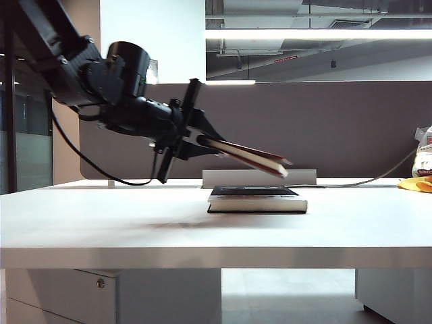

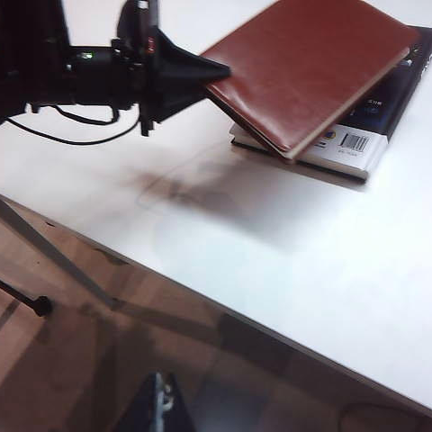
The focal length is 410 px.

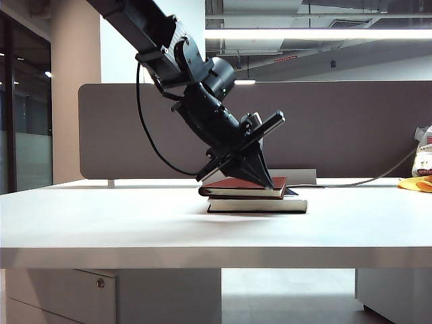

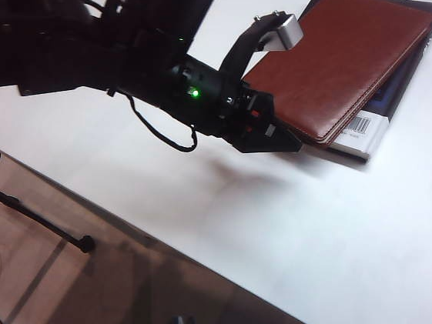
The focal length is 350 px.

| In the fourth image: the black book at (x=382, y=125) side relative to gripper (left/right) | Right |
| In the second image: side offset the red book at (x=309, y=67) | 11.6 centimeters to the right |
